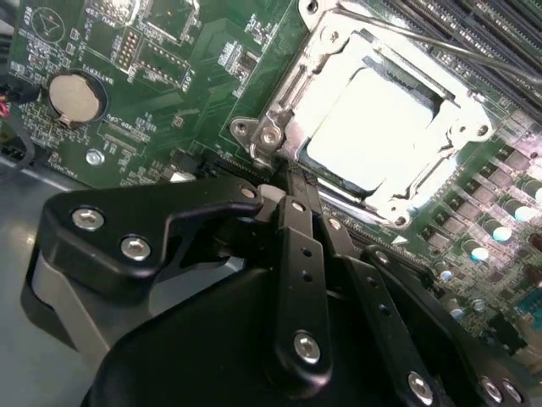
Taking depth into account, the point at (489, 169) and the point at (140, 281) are 164 millimetres apart.
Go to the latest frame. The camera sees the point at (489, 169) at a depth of 160 millimetres.
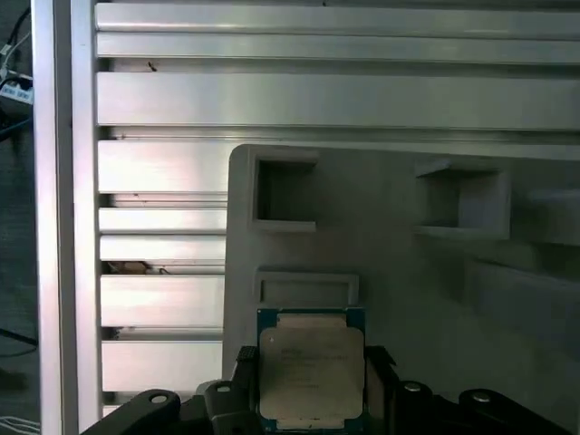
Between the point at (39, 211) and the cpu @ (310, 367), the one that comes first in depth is the cpu @ (310, 367).
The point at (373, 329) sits 211 millimetres from the camera.
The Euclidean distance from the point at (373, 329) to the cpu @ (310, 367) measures 81 millimetres.
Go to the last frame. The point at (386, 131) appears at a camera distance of 214 millimetres.
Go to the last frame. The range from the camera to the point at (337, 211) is 208 millimetres.
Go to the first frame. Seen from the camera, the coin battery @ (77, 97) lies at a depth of 139 millimetres.
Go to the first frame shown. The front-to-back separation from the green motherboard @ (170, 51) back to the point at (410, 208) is 36 millimetres.
